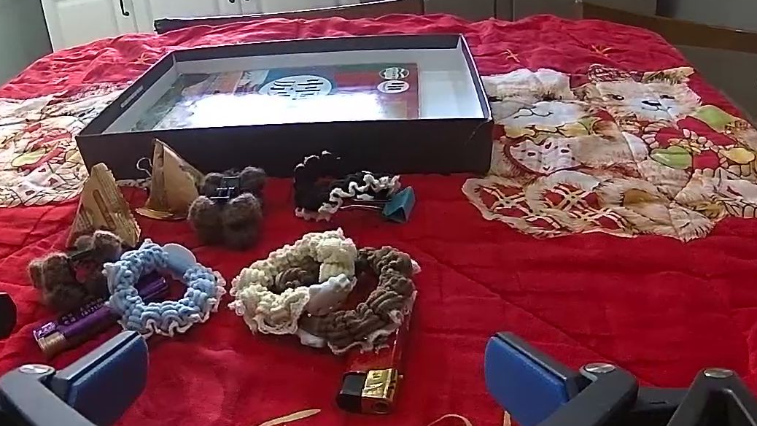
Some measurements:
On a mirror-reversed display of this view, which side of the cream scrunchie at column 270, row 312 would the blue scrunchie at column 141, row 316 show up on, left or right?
right
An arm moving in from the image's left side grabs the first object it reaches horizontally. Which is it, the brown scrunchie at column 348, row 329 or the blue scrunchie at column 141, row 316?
the blue scrunchie
